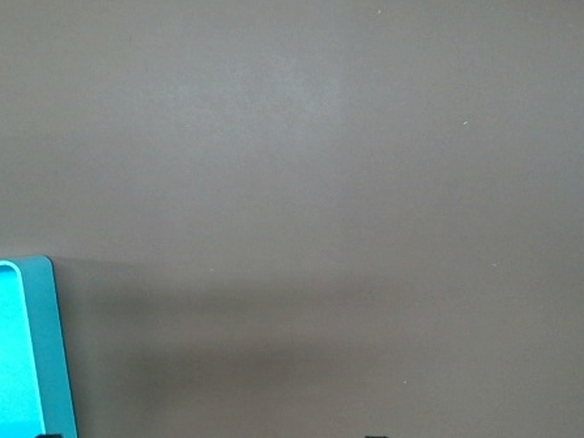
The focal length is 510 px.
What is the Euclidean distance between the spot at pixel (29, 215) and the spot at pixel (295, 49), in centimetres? 34.6 centimetres
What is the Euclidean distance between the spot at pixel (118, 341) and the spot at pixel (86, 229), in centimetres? 13.5 centimetres
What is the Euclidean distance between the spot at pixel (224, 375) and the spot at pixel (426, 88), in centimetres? 39.7 centimetres
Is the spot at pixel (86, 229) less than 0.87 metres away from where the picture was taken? yep
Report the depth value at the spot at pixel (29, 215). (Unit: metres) 0.544 metres
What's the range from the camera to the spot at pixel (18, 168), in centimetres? 53.9 centimetres
